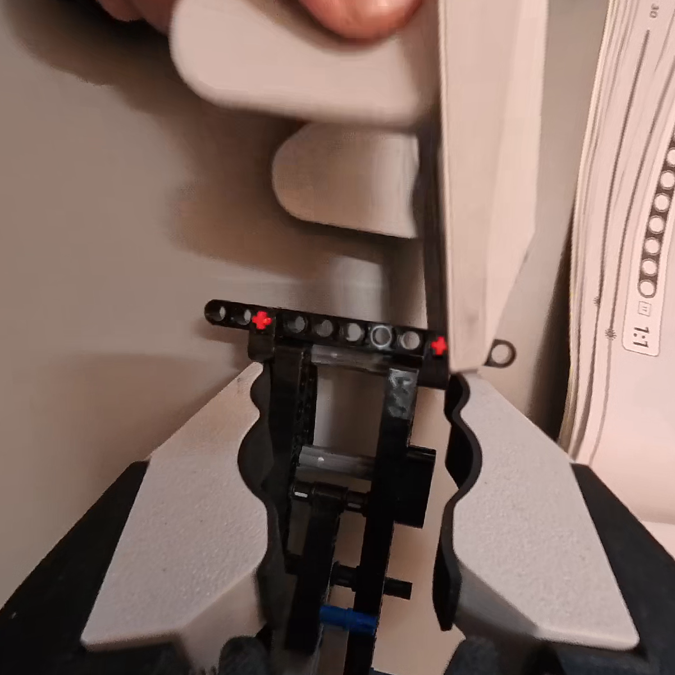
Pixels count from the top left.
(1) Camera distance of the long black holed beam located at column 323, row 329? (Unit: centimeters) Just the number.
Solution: 13.0
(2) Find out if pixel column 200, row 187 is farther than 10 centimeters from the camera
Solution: Yes.
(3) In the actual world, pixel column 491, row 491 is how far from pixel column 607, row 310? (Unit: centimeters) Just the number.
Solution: 10.5
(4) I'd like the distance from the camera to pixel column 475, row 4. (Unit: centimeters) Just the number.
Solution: 6.8
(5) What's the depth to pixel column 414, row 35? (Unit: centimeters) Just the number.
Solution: 7.7
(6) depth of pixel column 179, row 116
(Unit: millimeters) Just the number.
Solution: 162
